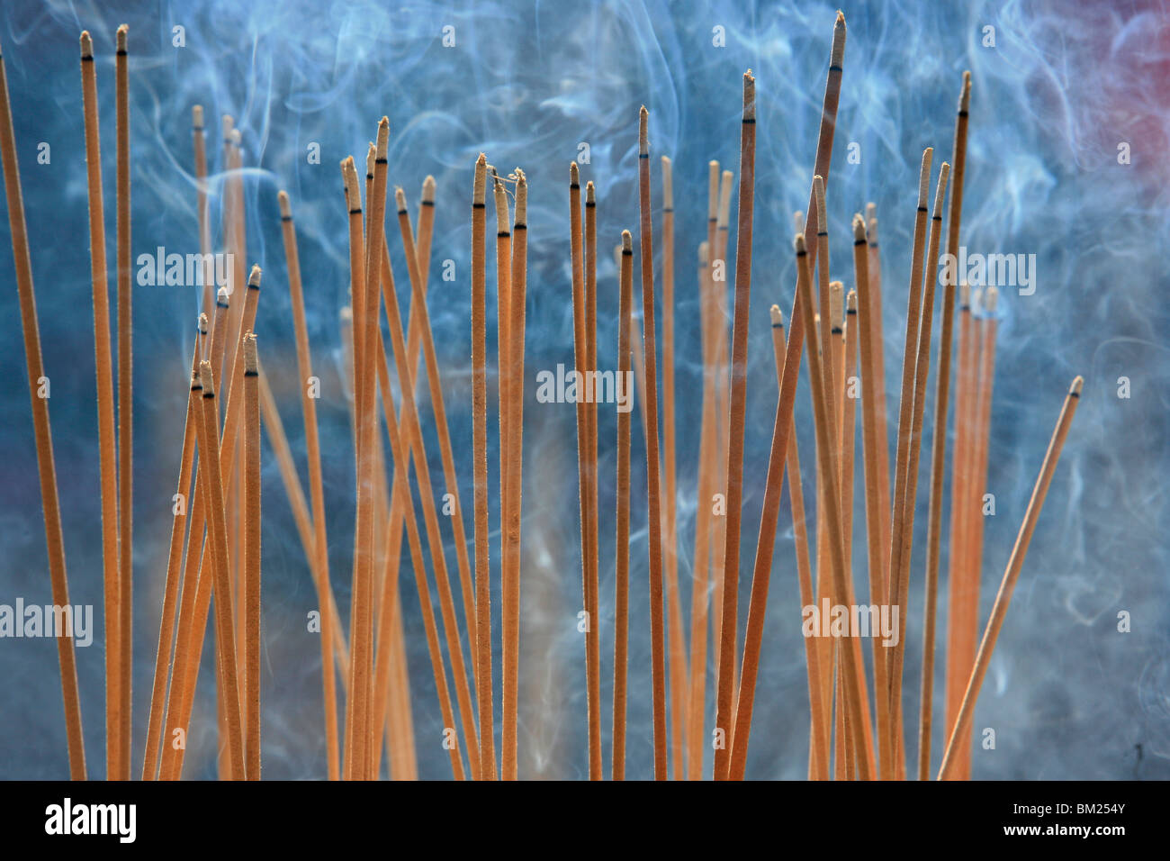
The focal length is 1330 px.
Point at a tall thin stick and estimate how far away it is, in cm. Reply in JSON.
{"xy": [121, 400], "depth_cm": 33.3}
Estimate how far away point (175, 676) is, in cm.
35.6
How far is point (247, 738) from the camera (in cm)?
33.0
